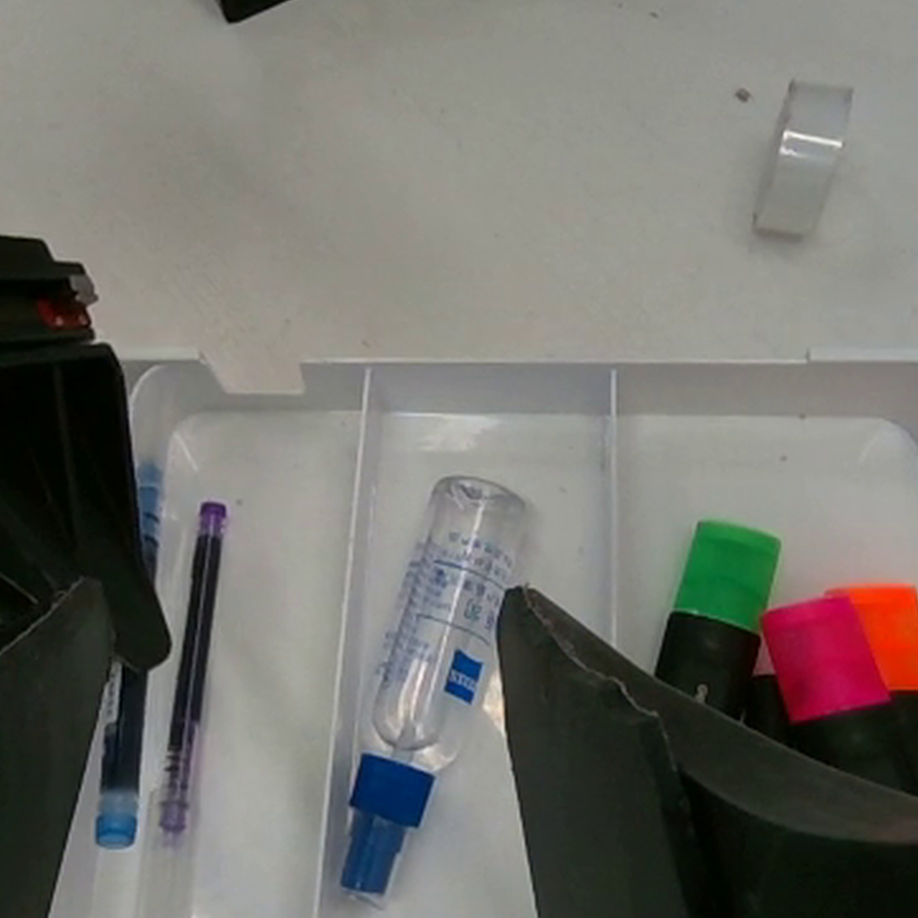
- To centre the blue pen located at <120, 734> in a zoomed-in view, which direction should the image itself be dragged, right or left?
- Right
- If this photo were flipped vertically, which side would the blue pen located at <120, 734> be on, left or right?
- Left
